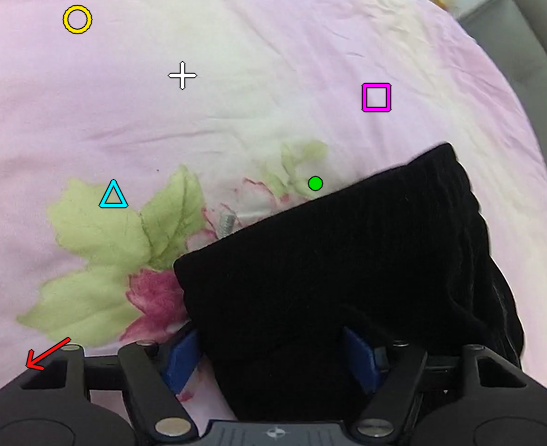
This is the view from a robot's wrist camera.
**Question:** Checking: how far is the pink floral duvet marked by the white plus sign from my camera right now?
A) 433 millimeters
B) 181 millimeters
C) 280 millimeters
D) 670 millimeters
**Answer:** B

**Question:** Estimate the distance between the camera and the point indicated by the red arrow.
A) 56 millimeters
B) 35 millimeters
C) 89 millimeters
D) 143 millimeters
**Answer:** C

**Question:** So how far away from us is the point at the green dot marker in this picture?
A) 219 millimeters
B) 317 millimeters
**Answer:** A

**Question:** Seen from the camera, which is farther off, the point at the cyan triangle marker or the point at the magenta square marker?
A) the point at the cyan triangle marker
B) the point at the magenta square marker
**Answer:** B

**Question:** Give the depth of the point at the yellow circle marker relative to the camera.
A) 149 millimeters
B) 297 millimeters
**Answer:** A

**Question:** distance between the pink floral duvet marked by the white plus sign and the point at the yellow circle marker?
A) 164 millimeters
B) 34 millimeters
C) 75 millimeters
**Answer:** C

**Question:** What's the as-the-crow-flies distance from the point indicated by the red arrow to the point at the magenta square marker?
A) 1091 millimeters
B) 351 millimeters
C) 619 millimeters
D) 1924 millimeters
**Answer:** B

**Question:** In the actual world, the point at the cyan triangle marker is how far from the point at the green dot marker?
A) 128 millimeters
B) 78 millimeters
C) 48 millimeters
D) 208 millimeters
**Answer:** A

